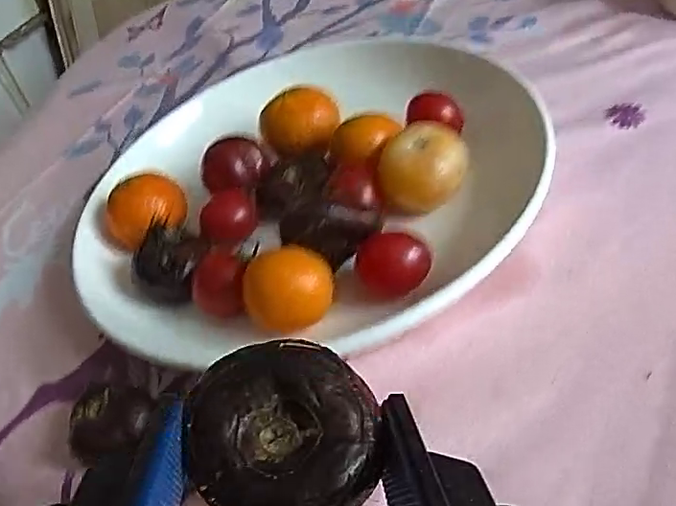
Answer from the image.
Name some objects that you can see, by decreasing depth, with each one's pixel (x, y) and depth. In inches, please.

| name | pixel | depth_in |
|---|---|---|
| red cherry tomato | [231, 162] | 12.1 |
| red cherry tomato | [438, 106] | 11.6 |
| red cherry tomato | [229, 216] | 11.6 |
| white plate | [508, 134] | 11.0 |
| red cherry tomato | [351, 185] | 10.7 |
| yellow round fruit | [423, 166] | 10.2 |
| red cherry tomato | [217, 281] | 10.1 |
| red cherry tomato | [388, 264] | 9.1 |

